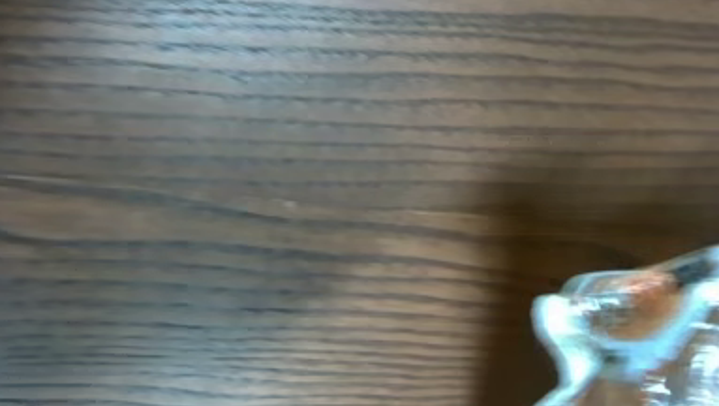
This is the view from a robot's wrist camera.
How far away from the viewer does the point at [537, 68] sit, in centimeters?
17.9 centimeters.

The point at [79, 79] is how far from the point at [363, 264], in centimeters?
8.8 centimeters.

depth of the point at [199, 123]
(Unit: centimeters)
14.8 centimeters.

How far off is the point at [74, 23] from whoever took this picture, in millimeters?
131 millimeters.

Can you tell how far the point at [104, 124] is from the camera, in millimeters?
140 millimeters.

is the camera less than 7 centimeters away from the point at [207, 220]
No.

